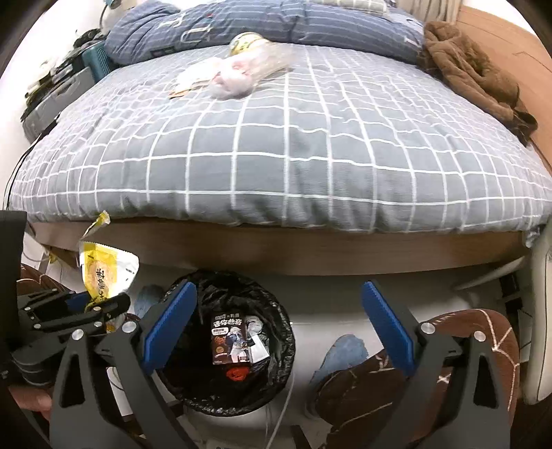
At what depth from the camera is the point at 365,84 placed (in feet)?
1.06

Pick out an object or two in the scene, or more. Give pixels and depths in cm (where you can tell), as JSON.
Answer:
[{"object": "grey checked duvet", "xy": [293, 138], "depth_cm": 19.9}, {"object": "black-lined trash bin", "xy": [276, 349]}]

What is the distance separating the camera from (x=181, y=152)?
191 mm

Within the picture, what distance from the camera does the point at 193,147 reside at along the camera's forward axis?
0.629 ft

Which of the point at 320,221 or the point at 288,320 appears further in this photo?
the point at 288,320

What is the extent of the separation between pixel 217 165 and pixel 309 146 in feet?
0.30

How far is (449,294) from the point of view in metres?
0.58

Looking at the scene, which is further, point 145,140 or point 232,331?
point 232,331

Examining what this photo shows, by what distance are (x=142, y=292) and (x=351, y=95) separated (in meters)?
0.77

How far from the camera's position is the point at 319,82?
0.30 metres

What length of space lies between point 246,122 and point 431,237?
1.036 feet

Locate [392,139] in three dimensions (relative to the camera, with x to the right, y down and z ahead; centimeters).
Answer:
(13.4, -10.3, 21.5)

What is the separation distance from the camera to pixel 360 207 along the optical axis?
0.661ft

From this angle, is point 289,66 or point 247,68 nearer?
point 247,68

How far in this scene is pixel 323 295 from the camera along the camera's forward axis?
61.7 cm

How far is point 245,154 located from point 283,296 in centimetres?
51.3

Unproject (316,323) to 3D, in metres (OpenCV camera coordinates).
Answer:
(0.105, 0.286, 0.572)

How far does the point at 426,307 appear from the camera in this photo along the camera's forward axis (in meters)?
0.57
